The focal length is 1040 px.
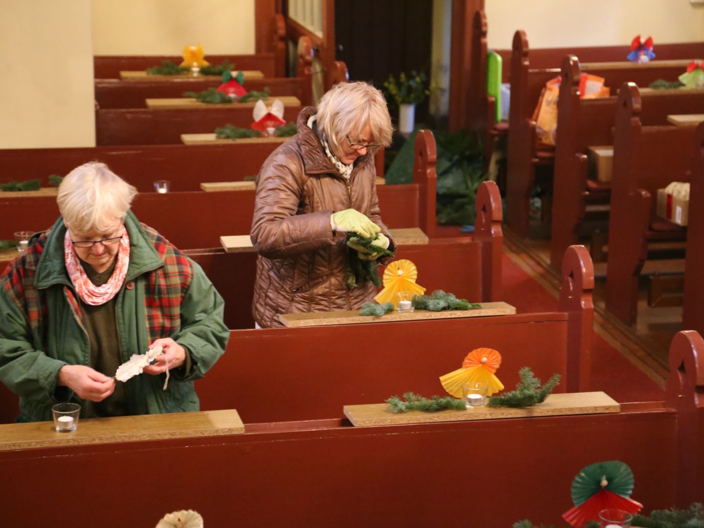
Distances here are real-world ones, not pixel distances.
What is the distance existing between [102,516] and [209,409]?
2.97 feet

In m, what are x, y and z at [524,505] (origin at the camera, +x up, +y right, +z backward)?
(-0.61, 0.44, -2.65)

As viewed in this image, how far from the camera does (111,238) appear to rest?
2.33 meters

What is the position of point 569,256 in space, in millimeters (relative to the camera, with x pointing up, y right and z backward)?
(24, 733, -3511)

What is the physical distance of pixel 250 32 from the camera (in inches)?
360

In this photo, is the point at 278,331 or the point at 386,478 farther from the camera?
the point at 278,331

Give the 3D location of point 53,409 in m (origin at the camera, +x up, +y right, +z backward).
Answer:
(-0.33, -0.68, -2.38)

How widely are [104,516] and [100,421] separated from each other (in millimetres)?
219

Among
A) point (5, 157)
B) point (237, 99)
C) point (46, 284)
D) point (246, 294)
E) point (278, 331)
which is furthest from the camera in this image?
point (237, 99)

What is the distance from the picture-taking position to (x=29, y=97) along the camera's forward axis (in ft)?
18.4

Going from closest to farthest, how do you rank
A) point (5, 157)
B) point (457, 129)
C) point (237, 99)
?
point (5, 157) → point (237, 99) → point (457, 129)

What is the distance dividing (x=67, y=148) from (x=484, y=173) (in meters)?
3.61

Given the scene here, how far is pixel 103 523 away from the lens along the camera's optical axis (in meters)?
2.43

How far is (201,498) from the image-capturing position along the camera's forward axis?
2.49 m

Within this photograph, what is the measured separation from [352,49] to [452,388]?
8379mm

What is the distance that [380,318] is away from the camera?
3.35 m

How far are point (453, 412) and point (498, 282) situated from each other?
1698 millimetres

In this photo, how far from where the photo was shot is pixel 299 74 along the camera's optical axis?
24.6 feet

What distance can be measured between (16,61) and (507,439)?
3915 millimetres

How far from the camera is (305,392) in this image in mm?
3356

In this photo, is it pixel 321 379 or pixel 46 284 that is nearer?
pixel 46 284

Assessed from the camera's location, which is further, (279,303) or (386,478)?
(279,303)

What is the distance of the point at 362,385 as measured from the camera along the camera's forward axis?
3.39m
